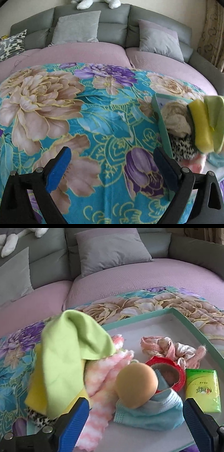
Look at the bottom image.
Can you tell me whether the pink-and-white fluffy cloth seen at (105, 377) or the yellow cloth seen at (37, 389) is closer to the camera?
the yellow cloth
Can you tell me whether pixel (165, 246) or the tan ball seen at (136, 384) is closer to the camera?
the tan ball seen at (136, 384)
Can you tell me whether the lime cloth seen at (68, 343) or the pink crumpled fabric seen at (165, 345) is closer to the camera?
the lime cloth
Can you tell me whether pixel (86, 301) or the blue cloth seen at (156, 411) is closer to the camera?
the blue cloth seen at (156, 411)
